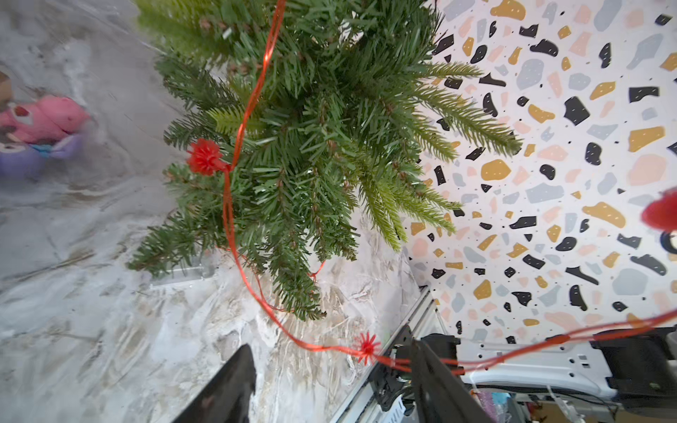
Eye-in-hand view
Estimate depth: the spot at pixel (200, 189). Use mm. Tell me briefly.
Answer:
142 mm.
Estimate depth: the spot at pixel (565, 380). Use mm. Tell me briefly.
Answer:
347 mm.
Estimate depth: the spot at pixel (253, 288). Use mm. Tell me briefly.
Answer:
362 mm.
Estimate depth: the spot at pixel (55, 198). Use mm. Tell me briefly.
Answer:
244 mm.
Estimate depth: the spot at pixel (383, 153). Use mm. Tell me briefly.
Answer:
168 mm.
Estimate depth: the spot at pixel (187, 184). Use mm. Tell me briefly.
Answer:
132 mm.
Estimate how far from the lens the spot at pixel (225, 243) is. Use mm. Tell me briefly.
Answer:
170 mm or so.
